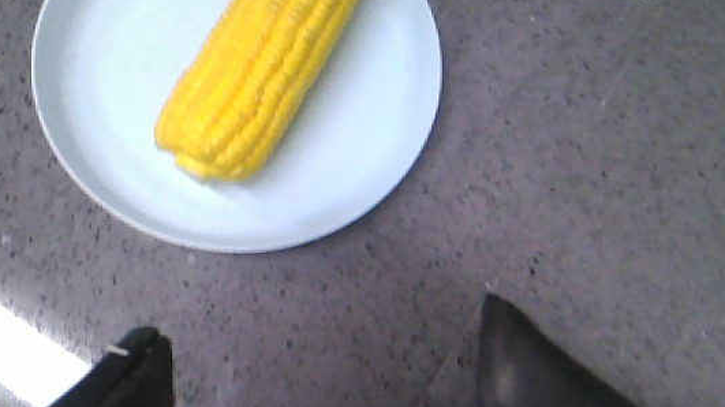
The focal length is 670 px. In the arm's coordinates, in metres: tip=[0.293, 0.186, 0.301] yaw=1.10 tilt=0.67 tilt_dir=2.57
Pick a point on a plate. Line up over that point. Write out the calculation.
Plate: at (131, 8)
Going straight down, the gripper lands at: (302, 392)
Error right in the picture ≈ -0.080 m
Error up in the picture ≈ 0.179 m
Picture right, in the arm's axes = (cos(yaw), sin(yaw)) = (cos(1.10), sin(1.10)) = (0.454, 0.891)
Picture up, in the arm's axes = (-sin(yaw), cos(yaw)) = (-0.891, 0.454)
Move = error right × picture right + error up × picture up = -0.080 × (0.454, 0.891) + 0.179 × (-0.891, 0.454) = (-0.196, 0.010) m
Goal = tip + move = (0.293, 0.186) + (-0.196, 0.010) = (0.097, 0.196) m
Distance to move = √((-0.196)² + 0.010²) = 0.196 m
Lined up already (within 0.02 m)? 0.196 ≥ 0.02, so no
